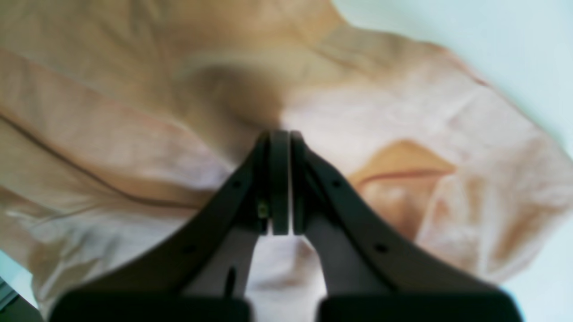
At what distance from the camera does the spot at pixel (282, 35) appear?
0.13 m
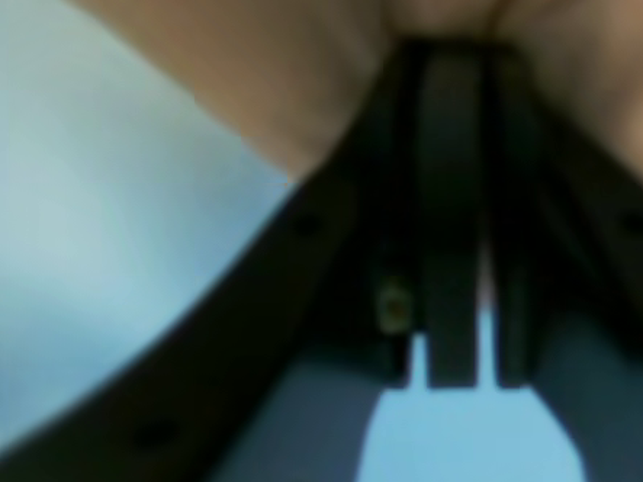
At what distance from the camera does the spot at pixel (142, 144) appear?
0.16 m
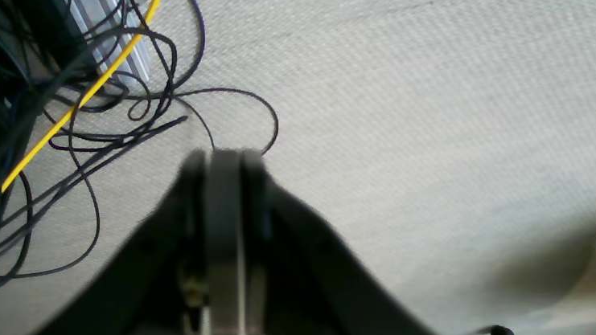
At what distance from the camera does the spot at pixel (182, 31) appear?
0.59 m
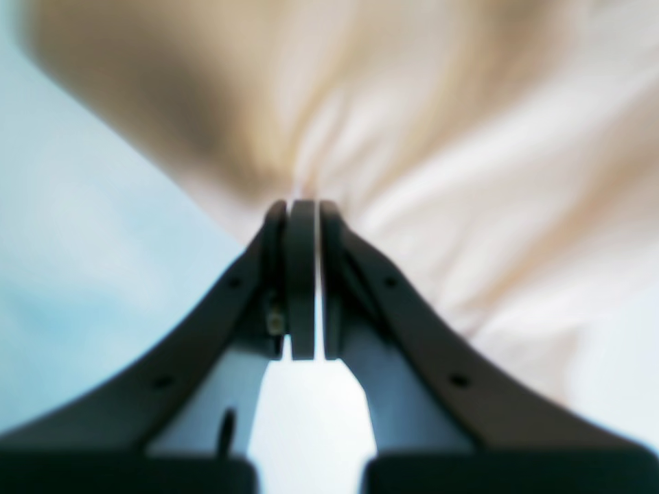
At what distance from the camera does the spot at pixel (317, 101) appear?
0.16 m
